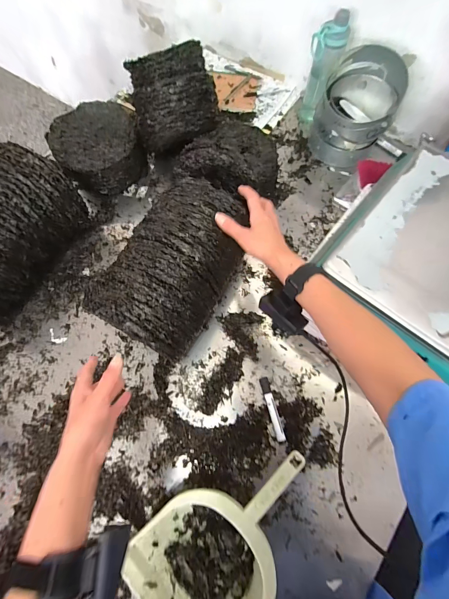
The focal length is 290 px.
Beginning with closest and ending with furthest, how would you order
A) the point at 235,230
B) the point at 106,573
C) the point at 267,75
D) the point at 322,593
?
1. the point at 106,573
2. the point at 235,230
3. the point at 322,593
4. the point at 267,75

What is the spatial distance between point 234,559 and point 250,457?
0.16 m

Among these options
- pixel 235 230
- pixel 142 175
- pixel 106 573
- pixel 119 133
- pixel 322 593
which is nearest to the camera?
pixel 106 573

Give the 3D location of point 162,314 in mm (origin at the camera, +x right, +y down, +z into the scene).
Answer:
(-100, 25, 464)

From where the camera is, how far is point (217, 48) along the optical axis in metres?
0.95

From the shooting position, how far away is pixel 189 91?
0.64m

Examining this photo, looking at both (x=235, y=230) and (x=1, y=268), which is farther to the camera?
(x=1, y=268)

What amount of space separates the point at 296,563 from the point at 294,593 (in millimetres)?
38

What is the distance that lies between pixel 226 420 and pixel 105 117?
2.588 ft

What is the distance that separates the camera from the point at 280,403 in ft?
1.96

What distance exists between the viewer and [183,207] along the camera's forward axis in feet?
1.68

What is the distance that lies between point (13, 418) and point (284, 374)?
58.2 centimetres

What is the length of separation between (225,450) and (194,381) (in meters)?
0.15

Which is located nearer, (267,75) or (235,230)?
(235,230)

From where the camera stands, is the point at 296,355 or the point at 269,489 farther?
the point at 296,355

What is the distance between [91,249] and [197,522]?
25.43 inches

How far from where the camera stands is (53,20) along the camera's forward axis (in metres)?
1.38

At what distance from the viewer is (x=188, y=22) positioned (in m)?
0.92

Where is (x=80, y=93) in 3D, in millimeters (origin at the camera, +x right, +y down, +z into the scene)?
(-846, -1211, 1692)

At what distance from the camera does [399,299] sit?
41.5 centimetres

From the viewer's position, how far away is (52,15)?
4.440ft

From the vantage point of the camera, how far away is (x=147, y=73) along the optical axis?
743 mm

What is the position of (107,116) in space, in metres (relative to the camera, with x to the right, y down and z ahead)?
(-0.300, -0.467, 0.735)
